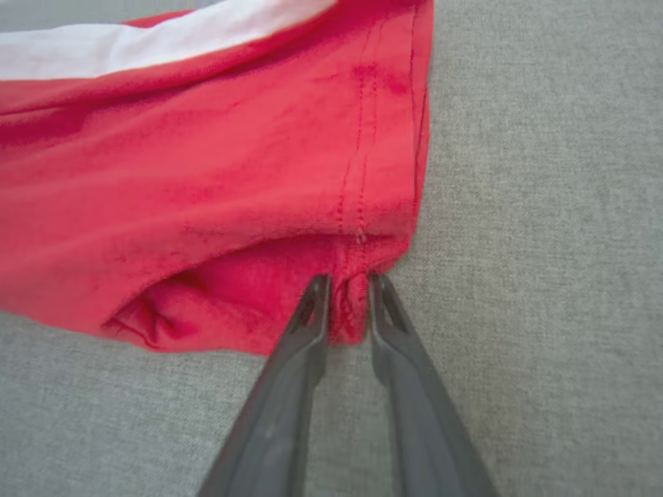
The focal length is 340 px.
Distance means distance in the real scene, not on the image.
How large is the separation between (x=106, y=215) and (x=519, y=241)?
0.440 ft

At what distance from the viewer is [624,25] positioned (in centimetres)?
12.9

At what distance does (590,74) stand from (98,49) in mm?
202

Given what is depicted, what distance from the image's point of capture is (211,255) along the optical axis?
108 mm

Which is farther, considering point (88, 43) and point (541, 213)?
point (88, 43)

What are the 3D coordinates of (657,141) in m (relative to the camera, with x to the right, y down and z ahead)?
(0.108, -0.036, 0.101)

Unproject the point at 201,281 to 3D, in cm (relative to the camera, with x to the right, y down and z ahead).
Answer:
(-4.1, 1.1, 11.0)

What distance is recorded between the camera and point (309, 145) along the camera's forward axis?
115 millimetres

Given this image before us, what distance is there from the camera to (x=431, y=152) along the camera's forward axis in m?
0.12

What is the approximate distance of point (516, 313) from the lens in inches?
3.62

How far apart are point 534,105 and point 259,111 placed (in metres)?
0.10

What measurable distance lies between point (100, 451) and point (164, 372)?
3.2 centimetres

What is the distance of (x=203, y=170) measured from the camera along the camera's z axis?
119mm

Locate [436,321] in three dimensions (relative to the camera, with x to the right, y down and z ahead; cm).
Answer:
(3.0, 2.1, 9.6)

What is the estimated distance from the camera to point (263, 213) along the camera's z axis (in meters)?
0.10

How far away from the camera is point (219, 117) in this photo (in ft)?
0.43

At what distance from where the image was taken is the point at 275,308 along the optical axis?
10.3 cm

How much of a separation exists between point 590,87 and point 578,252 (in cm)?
6.9

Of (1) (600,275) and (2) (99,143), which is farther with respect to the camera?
(2) (99,143)

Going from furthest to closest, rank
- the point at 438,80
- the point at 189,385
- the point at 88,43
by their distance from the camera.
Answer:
the point at 88,43 → the point at 438,80 → the point at 189,385

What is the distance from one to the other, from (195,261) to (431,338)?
0.245ft

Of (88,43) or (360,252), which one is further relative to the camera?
(88,43)

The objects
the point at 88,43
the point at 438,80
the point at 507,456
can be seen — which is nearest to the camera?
the point at 507,456
